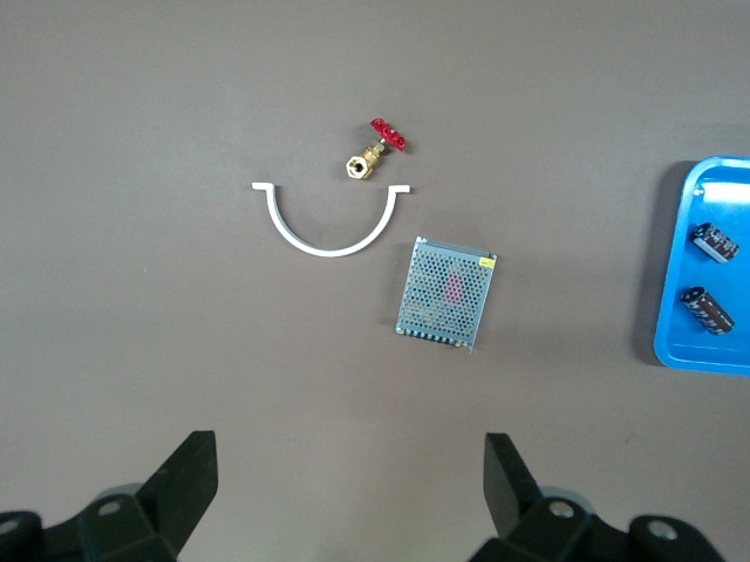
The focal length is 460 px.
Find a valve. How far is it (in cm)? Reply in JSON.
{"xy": [360, 166], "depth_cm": 57.1}
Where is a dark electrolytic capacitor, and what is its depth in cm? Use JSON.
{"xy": [701, 305], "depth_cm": 55.8}
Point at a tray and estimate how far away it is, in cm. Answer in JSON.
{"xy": [717, 186], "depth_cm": 55.8}
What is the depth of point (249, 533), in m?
0.676
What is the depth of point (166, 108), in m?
0.582
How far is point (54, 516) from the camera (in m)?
0.689
